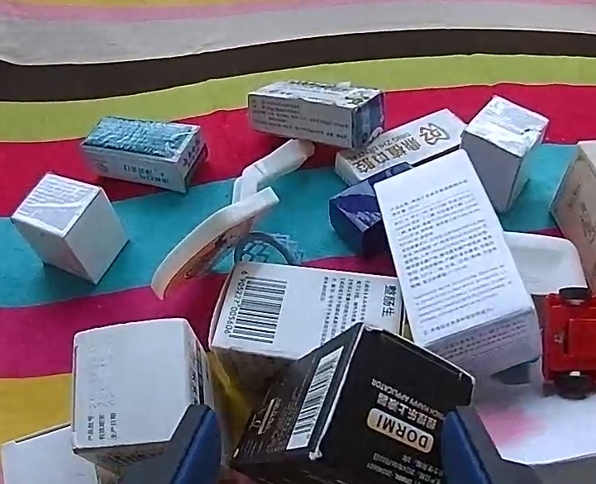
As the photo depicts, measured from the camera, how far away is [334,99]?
264mm

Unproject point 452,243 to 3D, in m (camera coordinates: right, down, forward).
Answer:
(0.054, 0.000, 0.172)

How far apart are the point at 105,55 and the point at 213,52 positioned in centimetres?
9.0

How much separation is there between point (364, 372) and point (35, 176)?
0.270 m

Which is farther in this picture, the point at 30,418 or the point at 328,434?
the point at 30,418

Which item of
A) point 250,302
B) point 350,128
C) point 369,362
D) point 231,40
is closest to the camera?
point 369,362

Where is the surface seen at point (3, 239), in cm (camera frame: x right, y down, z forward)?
(-17.3, -0.5, 26.4)

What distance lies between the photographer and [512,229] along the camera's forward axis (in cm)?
24.9

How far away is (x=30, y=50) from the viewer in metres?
0.359

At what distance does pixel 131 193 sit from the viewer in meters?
0.286

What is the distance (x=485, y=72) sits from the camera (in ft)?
1.116

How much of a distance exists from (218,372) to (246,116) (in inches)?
7.38

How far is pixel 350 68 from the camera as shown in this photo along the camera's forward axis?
0.349 metres

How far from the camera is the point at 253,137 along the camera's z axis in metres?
0.306

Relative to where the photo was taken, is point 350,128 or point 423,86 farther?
point 423,86

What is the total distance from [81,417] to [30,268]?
0.503 feet

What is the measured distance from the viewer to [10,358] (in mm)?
222

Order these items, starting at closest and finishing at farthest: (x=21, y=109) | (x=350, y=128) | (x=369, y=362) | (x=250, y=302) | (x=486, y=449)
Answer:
1. (x=486, y=449)
2. (x=369, y=362)
3. (x=250, y=302)
4. (x=350, y=128)
5. (x=21, y=109)

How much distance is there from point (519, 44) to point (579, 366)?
12.00 inches

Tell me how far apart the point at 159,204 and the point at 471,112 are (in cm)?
20.2

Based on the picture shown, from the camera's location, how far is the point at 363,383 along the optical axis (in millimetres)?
115

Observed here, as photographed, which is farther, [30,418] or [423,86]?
[423,86]

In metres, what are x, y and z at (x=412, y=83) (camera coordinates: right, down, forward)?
(0.077, -0.110, 0.334)
